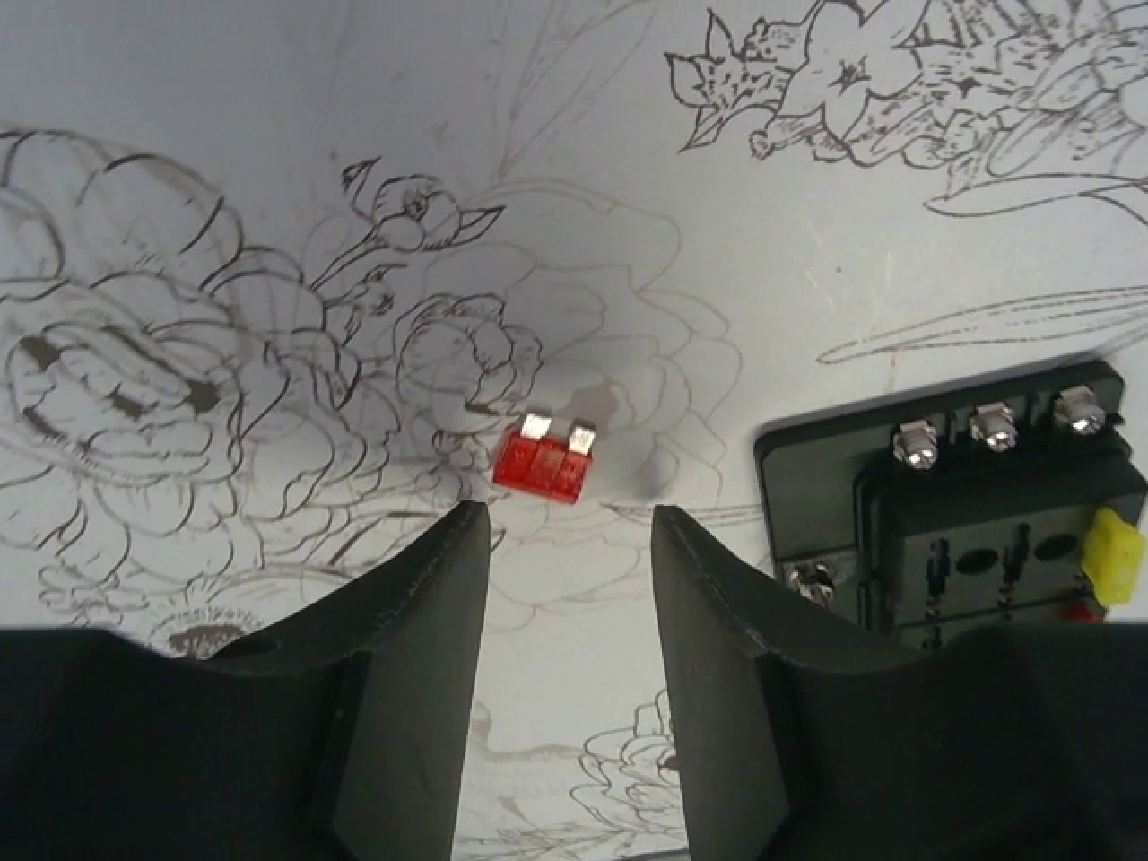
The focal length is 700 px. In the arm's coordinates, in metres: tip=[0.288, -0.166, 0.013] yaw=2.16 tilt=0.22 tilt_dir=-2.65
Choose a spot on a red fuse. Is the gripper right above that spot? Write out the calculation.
Red fuse: at (540, 465)
Where the gripper would land: (545, 504)
Offset right in the picture ≈ -0.001 m
Offset up in the picture ≈ 0.010 m
Picture right, in the arm's axes = (cos(yaw), sin(yaw)) = (cos(2.16), sin(2.16)) = (-0.556, 0.831)
Picture up, in the arm's axes = (-sin(yaw), cos(yaw)) = (-0.831, -0.556)
Move = offset right · picture right + offset up · picture up = -0.001 · (-0.556, 0.831) + 0.010 · (-0.831, -0.556) = (-0.008, -0.006) m
Goal = tip + move = (0.288, -0.166) + (-0.008, -0.006) = (0.280, -0.172) m
Length of the move = √((-0.008)² + (-0.006)²) = 0.010 m
Lined up (within 0.02 m)? 0.010 < 0.02, so yes
